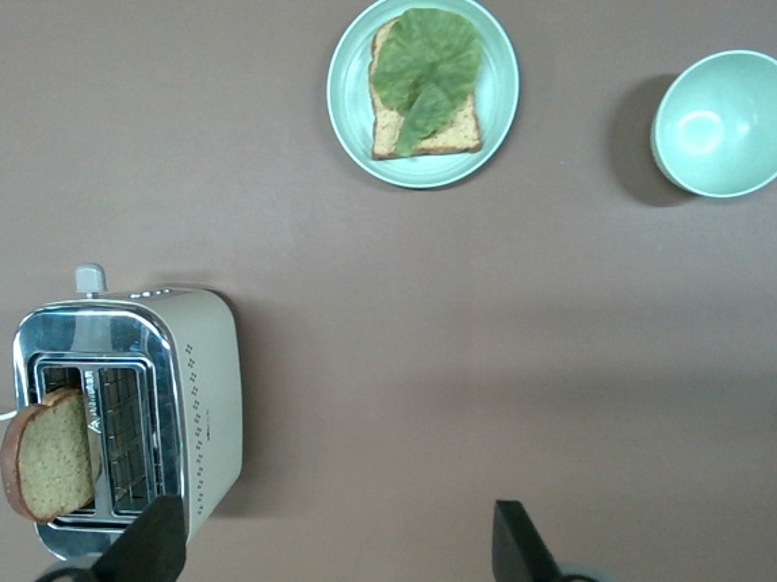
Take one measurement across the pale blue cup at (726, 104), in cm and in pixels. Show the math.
True size ~ 13.6 cm
Edge pixels: (726, 52), (726, 196)
Size in pixels = 196 - 52 = 144 px
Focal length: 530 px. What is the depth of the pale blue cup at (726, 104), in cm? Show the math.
Distance from the camera = focal length * true size / size in pixels = 530 * 13.6 / 144 = 50.1 cm
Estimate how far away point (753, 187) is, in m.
0.51
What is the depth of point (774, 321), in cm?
57.2
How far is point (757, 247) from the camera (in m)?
0.56
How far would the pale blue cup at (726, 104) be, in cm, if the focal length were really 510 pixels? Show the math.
Distance from the camera = focal length * true size / size in pixels = 510 * 13.6 / 144 = 48.2 cm
